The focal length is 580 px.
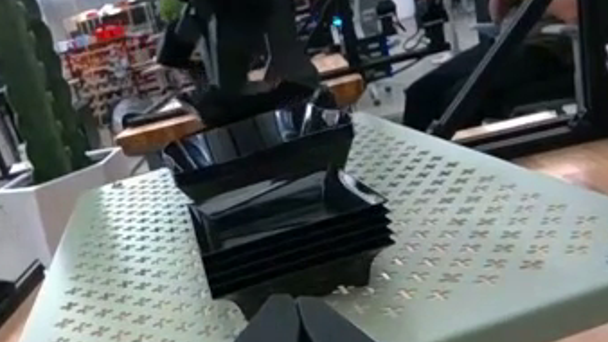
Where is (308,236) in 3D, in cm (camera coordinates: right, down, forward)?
(0.1, 2.3, 20.3)

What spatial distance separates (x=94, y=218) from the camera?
14.68 inches

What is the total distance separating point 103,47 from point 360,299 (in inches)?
172.54

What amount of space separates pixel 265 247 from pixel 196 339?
41mm

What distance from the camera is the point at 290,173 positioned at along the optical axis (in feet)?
0.881

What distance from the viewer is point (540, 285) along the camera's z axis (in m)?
0.192

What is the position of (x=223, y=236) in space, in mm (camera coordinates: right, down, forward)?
(-30, 24, 213)

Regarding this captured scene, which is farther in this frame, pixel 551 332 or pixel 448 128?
pixel 448 128

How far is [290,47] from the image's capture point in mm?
427

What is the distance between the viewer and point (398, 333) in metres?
0.181

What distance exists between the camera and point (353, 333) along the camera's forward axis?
0.284 ft

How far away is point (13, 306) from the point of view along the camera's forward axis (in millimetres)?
662

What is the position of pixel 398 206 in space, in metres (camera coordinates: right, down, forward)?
(0.045, 0.017, 0.285)

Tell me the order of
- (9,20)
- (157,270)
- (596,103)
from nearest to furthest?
(157,270), (9,20), (596,103)

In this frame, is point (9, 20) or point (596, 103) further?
point (596, 103)

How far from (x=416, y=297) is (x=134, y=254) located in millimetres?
159

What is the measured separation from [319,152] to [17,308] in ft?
1.816

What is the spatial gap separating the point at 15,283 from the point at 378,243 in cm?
62.9

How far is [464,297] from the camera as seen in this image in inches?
7.66

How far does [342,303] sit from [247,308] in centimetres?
3.4

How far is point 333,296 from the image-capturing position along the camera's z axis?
0.698 feet

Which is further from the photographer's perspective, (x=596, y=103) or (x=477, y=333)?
(x=596, y=103)

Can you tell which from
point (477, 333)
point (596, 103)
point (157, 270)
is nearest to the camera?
point (477, 333)
